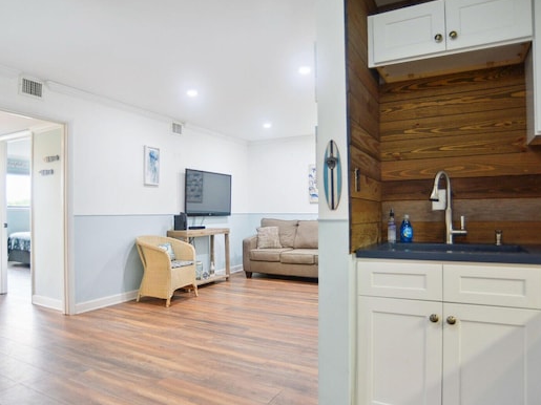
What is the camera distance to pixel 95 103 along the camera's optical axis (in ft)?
13.3

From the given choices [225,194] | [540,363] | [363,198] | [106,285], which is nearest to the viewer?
[540,363]

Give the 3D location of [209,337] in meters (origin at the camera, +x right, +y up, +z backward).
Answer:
(-0.53, -1.19, -2.96)

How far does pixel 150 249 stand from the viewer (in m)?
4.13

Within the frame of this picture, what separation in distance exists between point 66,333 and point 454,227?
11.1 feet

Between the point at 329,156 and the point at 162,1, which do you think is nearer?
the point at 329,156

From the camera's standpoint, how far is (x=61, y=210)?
393 centimetres

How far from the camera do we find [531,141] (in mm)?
1716

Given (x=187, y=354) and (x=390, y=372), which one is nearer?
(x=390, y=372)

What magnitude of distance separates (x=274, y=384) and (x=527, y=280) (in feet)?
5.03

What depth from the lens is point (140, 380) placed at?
7.31 ft

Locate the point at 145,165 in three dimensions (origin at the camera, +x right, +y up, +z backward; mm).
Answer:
(-1663, 495, -4600)

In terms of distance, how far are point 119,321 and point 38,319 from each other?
899 millimetres

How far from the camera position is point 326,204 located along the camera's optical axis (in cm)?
161

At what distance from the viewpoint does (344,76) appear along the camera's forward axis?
1.59 metres

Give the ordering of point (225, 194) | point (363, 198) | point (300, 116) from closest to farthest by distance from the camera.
point (363, 198)
point (300, 116)
point (225, 194)

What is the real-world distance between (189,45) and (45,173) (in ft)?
8.61

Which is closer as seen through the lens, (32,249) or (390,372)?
(390,372)

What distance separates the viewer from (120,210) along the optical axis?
428cm

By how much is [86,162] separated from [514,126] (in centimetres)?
405

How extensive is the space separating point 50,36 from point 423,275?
3139mm

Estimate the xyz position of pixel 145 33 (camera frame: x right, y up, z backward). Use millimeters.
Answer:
(-950, 1295, -2652)

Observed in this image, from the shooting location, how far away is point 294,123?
5.32m
